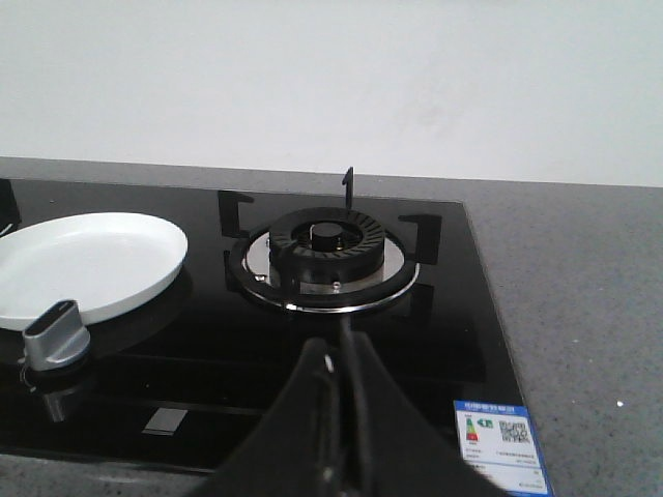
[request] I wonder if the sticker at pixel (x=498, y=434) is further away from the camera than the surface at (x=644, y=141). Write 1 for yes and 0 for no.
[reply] 0
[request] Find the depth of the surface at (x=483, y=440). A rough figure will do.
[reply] 12 inches
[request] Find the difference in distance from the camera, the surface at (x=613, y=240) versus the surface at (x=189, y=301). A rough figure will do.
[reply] 5 inches
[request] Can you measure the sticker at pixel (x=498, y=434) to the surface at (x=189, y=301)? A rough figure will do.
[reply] 10 inches
